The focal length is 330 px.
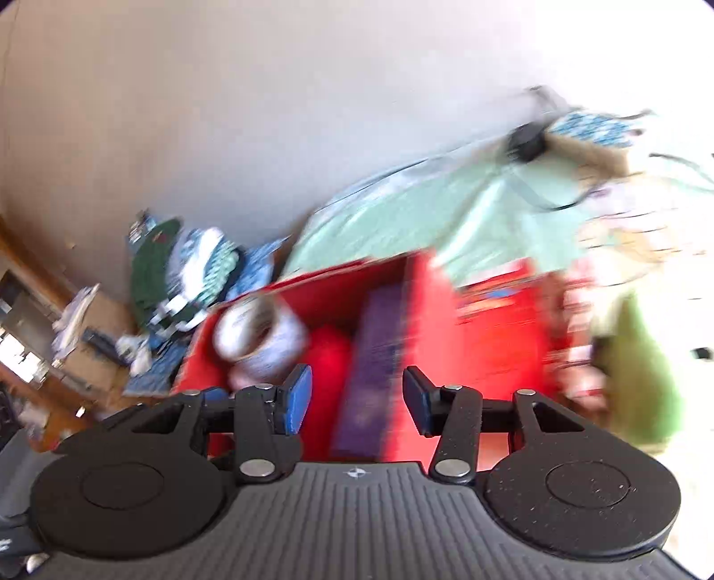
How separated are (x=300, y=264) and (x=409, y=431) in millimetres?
471

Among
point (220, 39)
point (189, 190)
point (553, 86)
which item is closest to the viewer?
point (553, 86)

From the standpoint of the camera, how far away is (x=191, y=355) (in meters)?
0.357

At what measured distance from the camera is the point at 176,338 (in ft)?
2.411

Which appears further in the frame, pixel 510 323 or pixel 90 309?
pixel 90 309

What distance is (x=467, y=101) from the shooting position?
479 millimetres

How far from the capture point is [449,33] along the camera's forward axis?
1.287 ft

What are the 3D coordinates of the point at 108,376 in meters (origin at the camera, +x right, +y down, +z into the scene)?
(-0.973, 0.341, 0.995)

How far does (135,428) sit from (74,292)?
104.56 inches

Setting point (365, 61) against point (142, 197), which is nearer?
point (365, 61)

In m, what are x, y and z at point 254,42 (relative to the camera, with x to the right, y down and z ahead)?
(-0.189, -0.449, 0.461)

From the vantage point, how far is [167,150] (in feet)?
2.301

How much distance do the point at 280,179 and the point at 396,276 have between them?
1.753ft

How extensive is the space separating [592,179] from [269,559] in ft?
1.605

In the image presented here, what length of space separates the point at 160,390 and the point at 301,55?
0.768 metres

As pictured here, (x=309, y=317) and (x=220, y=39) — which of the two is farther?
(x=220, y=39)

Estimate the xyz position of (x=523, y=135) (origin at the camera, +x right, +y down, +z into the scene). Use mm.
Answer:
(255, -236, 428)

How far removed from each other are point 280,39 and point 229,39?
108 mm

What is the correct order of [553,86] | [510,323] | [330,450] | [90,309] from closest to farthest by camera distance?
[330,450] → [510,323] → [553,86] → [90,309]

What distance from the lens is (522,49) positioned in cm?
37.4

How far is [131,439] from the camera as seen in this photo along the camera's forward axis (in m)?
0.055

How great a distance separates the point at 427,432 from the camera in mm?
93

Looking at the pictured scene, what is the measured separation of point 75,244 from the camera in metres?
1.254
